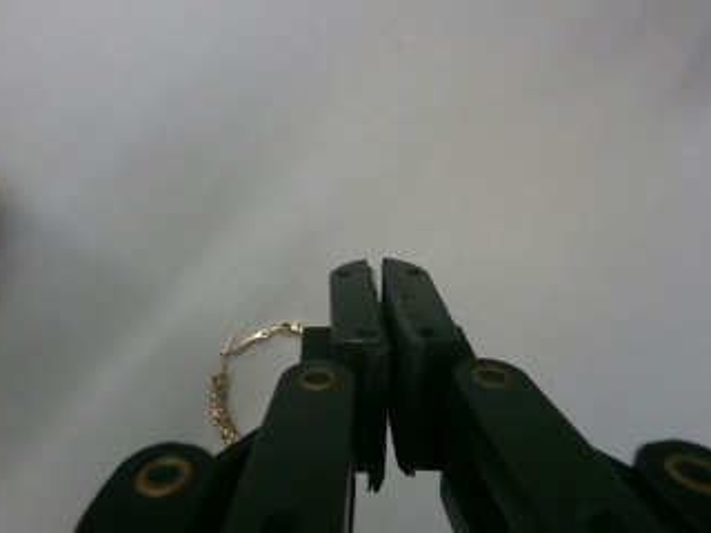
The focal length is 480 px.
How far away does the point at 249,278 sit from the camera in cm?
16.3

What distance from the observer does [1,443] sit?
0.14m

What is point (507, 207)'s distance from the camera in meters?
0.18

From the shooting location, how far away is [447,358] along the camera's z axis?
7.7 centimetres

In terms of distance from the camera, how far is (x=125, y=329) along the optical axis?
15.4cm

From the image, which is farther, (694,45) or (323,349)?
(694,45)

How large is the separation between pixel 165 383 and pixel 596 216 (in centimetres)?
16.1

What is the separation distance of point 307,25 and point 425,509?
18.7cm

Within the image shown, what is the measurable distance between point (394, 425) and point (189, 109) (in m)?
0.15

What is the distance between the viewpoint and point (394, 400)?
8.4 centimetres

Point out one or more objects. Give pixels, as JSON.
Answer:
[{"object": "chain", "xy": [218, 400]}]

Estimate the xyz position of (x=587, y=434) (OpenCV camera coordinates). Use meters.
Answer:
(0.073, 0.053, 0.154)

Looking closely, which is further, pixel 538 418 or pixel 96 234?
pixel 96 234

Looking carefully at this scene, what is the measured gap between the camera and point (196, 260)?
163mm

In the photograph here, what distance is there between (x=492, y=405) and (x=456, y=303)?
0.10 meters

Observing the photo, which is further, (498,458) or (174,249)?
(174,249)

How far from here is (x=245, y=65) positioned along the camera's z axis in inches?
7.56

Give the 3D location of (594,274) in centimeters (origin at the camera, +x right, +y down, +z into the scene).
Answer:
(8.3, 0.3, 17.2)
